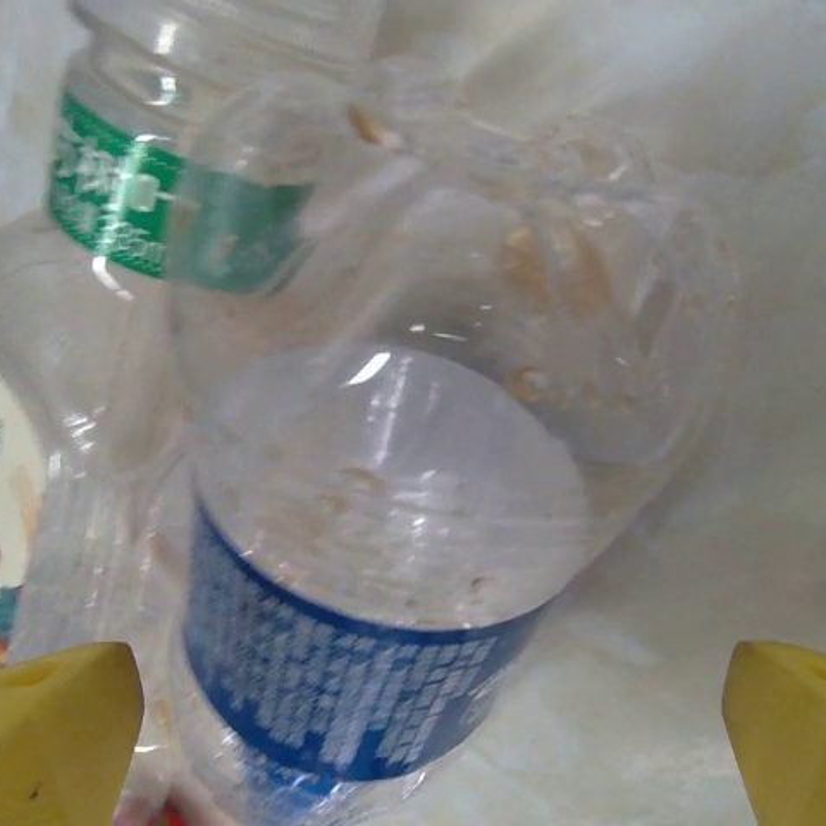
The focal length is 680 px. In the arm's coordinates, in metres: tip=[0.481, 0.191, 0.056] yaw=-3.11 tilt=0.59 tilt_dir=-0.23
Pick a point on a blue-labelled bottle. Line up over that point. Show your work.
Blue-labelled bottle: at (377, 585)
Spot straight below the gripper: (433, 675)
Error right in the image ≈ 0.000 m
Error up in the image ≈ 0.021 m
Image right, in the arm's axes = (cos(yaw), sin(yaw)) = (cos(-3.11), sin(-3.11)) = (-1.000, -0.032)
Image up, in the arm's axes = (-sin(yaw), cos(yaw)) = (0.032, -1.000)
Move = error right · image right + error up · image up = 0.000 · (-1.000, -0.032) + 0.021 · (0.032, -1.000) = (0.001, -0.021) m
Target = tip + move = (0.481, 0.191) + (0.001, -0.021) = (0.482, 0.170) m
Length of the move = √(0.001² + (-0.021)²) = 0.021 m
Lined up before the move (within 0.02 m)? 0.021 ≥ 0.02, so no
